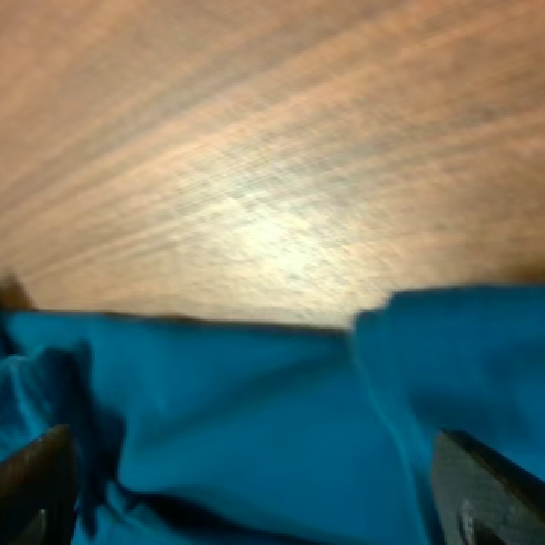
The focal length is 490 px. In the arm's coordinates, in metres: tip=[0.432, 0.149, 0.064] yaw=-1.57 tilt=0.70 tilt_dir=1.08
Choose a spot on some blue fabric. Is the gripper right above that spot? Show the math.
Blue fabric: pixel (256, 429)
Spot straight below the gripper: (400, 364)
Offset right in the picture: about -0.052 m
Offset up in the picture: about -0.033 m
Picture right, in the arm's axes = (cos(yaw), sin(yaw)) = (cos(-1.57), sin(-1.57)) = (0.001, -1.000)
Picture up, in the arm's axes = (-sin(yaw), cos(yaw)) = (1.000, 0.001)
Move = offset right * picture right + offset up * picture up = -0.052 * (0.001, -1.000) + (-0.033) * (1.000, 0.001) = (-0.033, 0.052) m
New position = tip + move = (0.432, 0.149) + (-0.033, 0.052) = (0.399, 0.201) m
Distance to move = sqrt((-0.033)^2 + 0.052^2) = 0.062 m
Lined up (within 0.02 m)? 0.062 >= 0.02, so no
